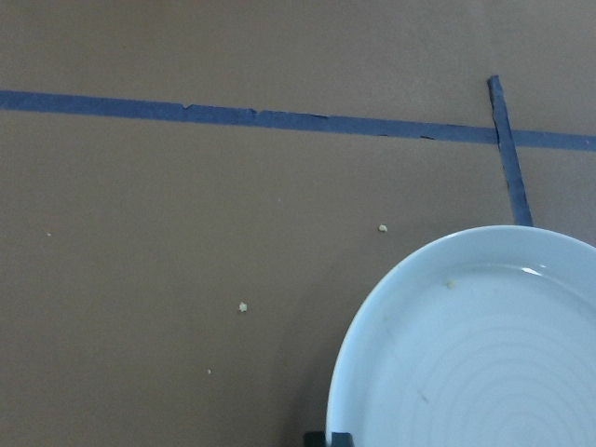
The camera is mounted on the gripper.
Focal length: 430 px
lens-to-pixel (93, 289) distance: 16.9 cm
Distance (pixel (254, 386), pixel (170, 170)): 9.8 cm
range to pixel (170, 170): 19.1 cm
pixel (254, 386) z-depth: 16.9 cm
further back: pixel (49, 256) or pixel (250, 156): pixel (250, 156)
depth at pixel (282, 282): 18.4 cm
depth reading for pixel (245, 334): 17.4 cm
